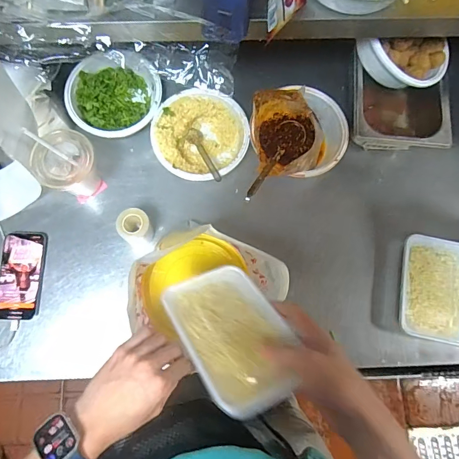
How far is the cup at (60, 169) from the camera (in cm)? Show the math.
Edge pixels: (25, 129), (106, 187)
Physical size across the view ≈ 16.6 cm
Size in pixels = sqrt((106 - 25)^2 + (187 - 129)^2) = 100 px
Focal length ≈ 370 px
Distance = focal length * physical size / size in pixels = 370 * 16.6 / 100 = 61.4 cm
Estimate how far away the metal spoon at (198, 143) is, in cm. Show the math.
Edge pixels: (191, 128), (217, 182)
Physical size across the view ≈ 10.5 cm
Size in pixels = sqrt((217 - 191)^2 + (182 - 128)^2) = 60 px
Distance = focal length * physical size / size in pixels = 370 * 10.5 / 60 = 64.8 cm
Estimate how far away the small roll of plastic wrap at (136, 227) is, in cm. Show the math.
Edge pixels: (135, 207), (135, 250)
Physical size across the view ≈ 7.1 cm
Size in pixels = 250 - 207 = 43 px
Distance = focal length * physical size / size in pixels = 370 * 7.1 / 43 = 61.1 cm
